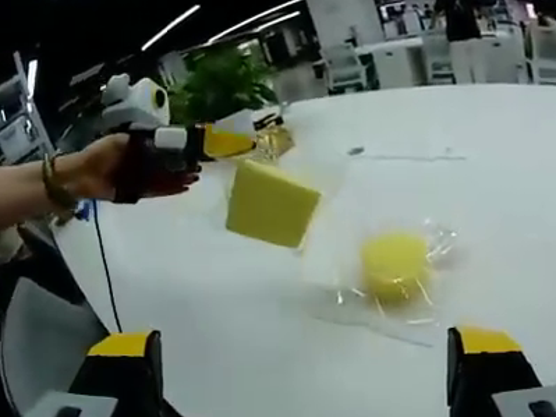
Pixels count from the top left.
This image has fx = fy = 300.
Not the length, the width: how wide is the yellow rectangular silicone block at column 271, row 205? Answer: 3.2 inches
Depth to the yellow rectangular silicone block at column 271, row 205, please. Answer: 11.3 inches
